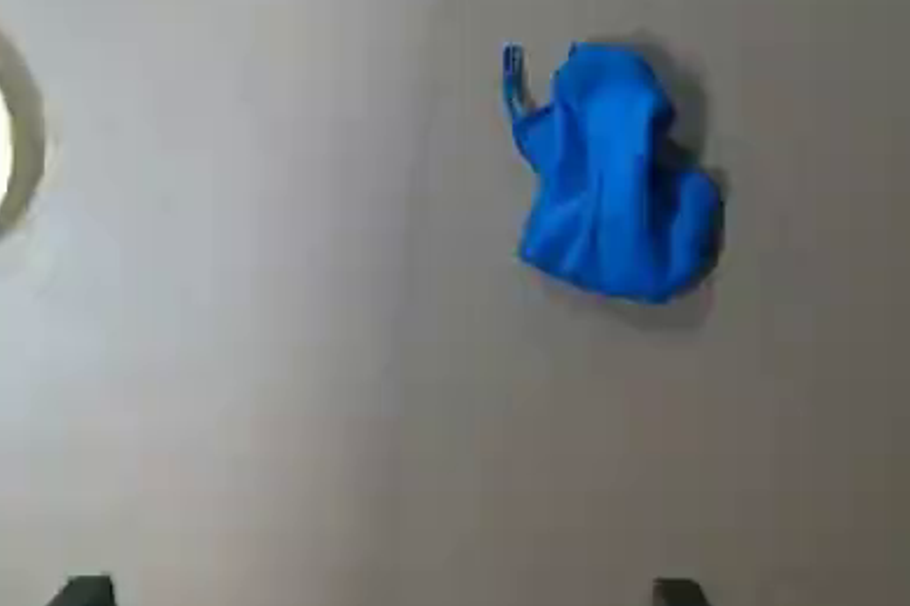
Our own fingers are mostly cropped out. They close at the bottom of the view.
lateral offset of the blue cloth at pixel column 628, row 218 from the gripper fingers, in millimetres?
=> 119 millimetres right
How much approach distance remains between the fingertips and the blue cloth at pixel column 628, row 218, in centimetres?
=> 39.3 centimetres
